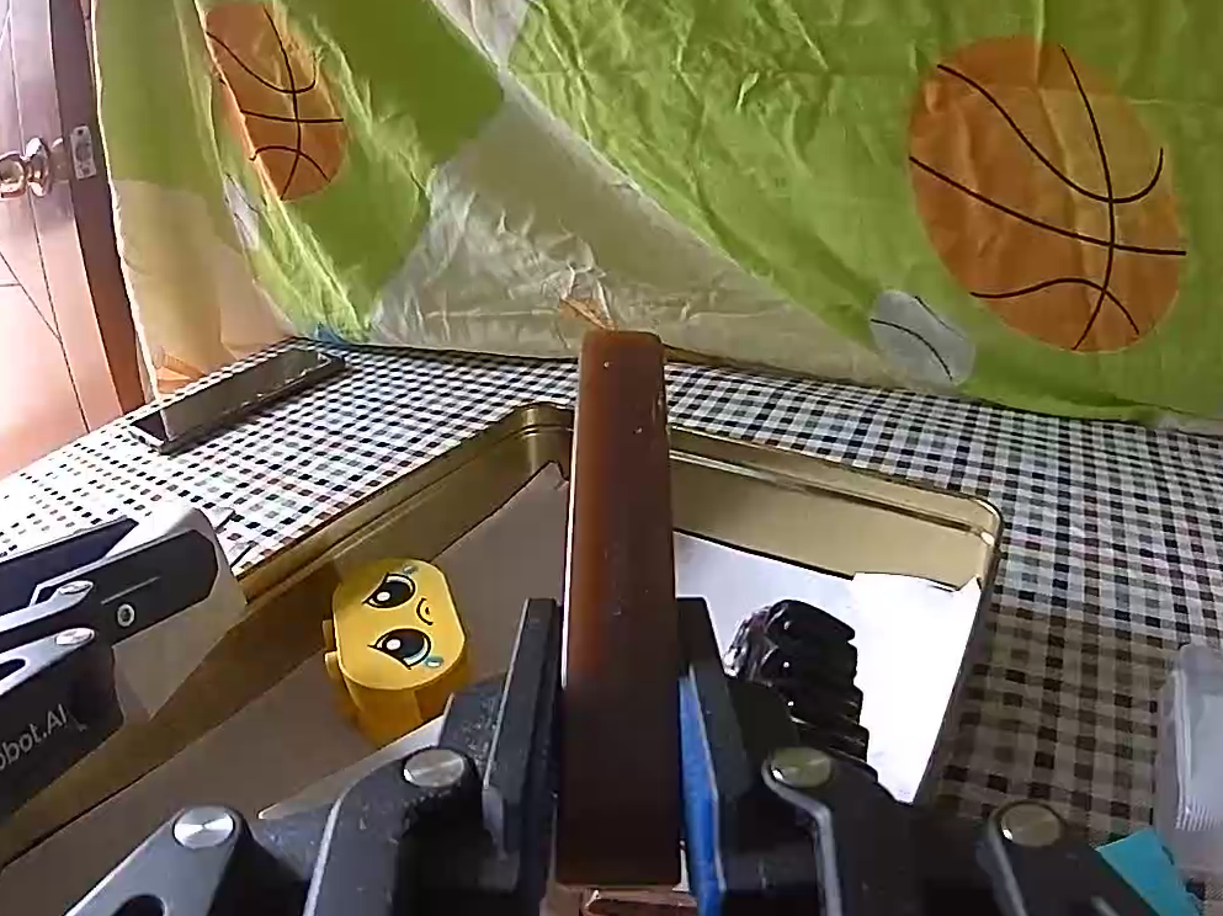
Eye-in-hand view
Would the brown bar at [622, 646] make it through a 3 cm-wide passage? Yep.
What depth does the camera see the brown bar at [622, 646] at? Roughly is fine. 4 in.
